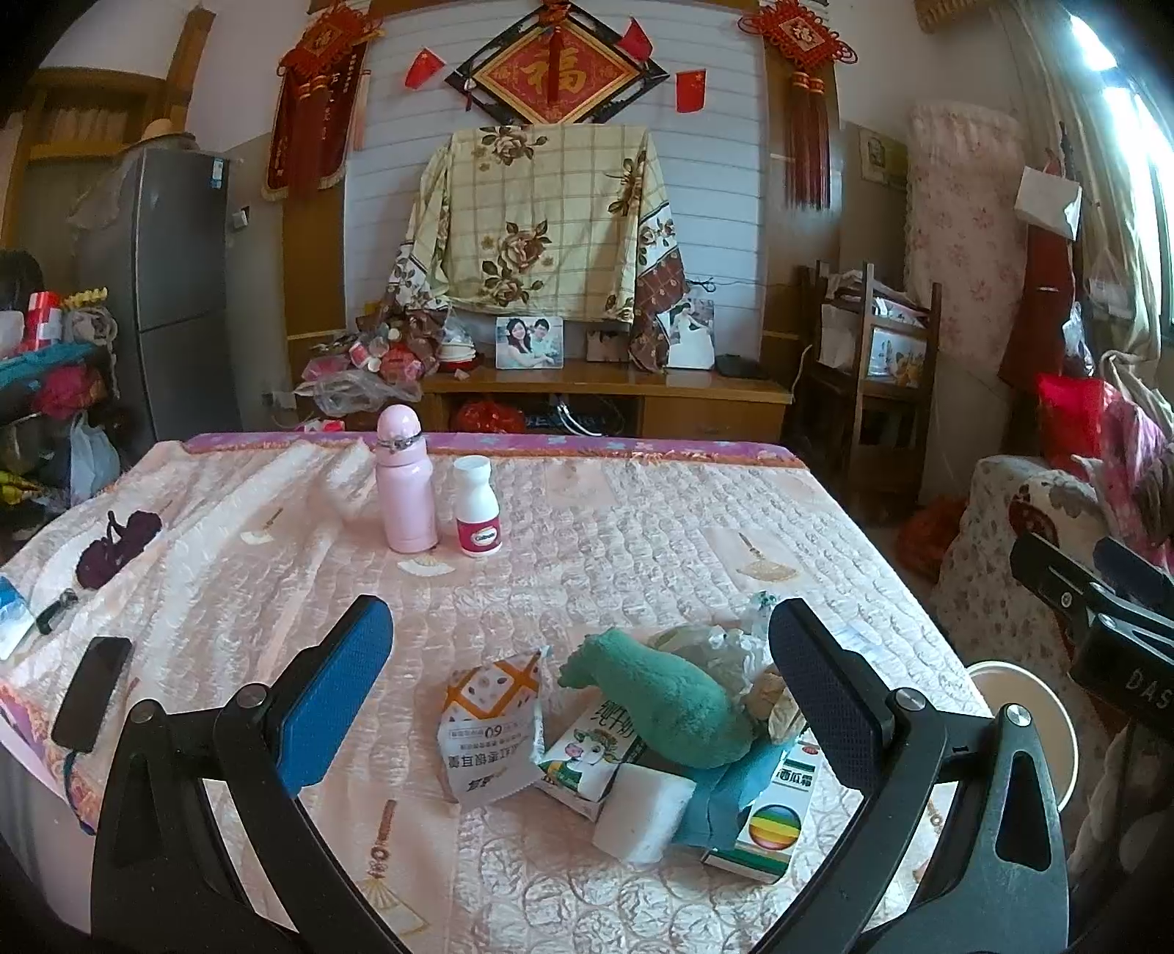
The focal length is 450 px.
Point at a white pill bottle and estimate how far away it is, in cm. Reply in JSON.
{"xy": [476, 507], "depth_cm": 47.9}
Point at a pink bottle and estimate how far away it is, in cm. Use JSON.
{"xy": [403, 480], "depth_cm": 46.2}
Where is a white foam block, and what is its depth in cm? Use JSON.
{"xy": [642, 811], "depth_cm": 19.7}
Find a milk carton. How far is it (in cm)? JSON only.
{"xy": [587, 756], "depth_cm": 24.1}
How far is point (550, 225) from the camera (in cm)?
144.5
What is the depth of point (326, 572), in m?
0.45
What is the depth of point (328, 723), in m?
0.07
